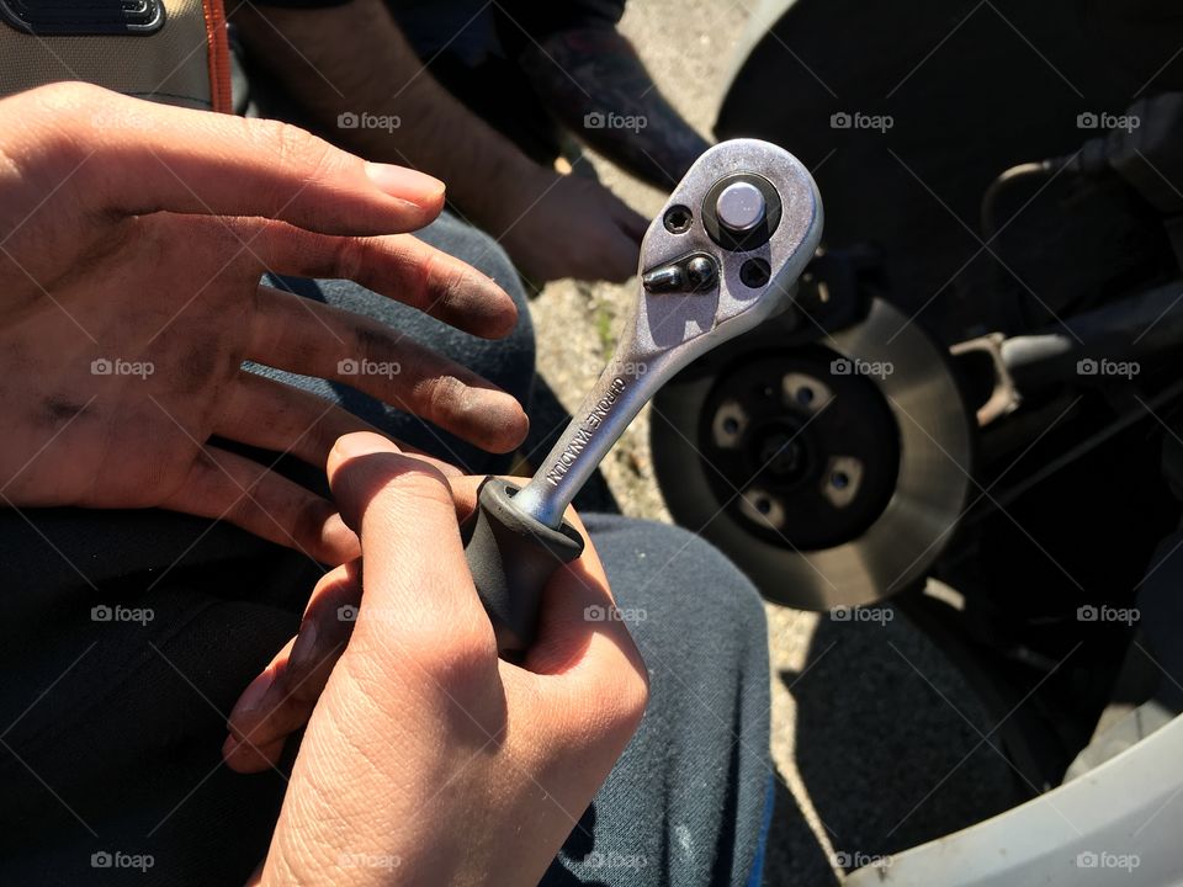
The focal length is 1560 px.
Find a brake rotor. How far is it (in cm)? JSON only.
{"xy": [821, 460], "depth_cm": 125.5}
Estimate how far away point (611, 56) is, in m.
1.334
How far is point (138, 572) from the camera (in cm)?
86.2
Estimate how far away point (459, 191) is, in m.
1.280
